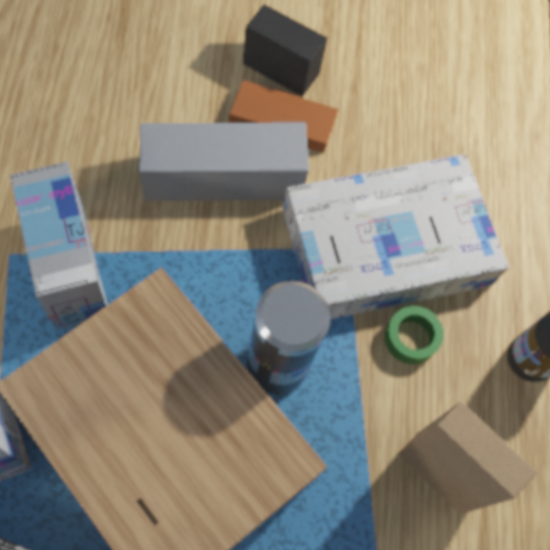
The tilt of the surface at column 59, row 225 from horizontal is 0°.
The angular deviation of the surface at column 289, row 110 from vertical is 90°.
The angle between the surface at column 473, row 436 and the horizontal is 0°.
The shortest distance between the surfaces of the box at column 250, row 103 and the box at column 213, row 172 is 0.9 centimeters.
